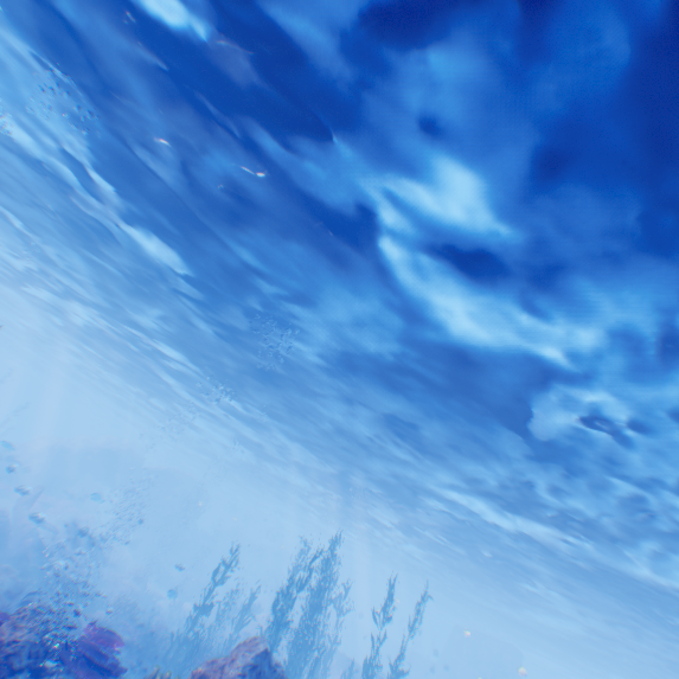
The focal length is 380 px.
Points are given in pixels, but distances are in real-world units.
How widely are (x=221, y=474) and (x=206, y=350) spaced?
41.6m

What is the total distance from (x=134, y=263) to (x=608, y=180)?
16234mm

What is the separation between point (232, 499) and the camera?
7670 cm

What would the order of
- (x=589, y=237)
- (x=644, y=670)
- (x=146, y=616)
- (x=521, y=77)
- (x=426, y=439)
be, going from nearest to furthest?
(x=521, y=77) → (x=589, y=237) → (x=426, y=439) → (x=146, y=616) → (x=644, y=670)

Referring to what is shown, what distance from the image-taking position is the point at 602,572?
17.9m

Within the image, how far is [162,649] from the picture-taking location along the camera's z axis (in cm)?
1707

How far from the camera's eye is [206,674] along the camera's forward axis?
23.7 ft

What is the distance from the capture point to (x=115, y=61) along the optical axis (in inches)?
345

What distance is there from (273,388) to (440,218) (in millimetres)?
13821

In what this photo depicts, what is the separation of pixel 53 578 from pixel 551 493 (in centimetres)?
2265

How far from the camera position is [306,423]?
69.8 ft

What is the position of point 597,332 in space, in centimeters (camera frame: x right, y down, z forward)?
(561, -15, 800)

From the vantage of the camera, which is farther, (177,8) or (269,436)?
(269,436)

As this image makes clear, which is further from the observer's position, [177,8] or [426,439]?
[426,439]

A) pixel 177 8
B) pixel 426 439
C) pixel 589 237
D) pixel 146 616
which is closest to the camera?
pixel 589 237

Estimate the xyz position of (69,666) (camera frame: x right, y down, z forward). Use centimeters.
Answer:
(-525, 638, 747)

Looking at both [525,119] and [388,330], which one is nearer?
[525,119]

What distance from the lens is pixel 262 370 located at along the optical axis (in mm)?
18341

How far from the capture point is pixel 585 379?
9.17m

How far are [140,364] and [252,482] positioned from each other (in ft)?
83.0

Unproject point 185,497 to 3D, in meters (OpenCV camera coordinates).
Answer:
(-17.07, 17.62, 42.62)

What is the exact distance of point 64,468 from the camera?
35.9 metres

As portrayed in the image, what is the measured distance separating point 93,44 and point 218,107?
10.6ft
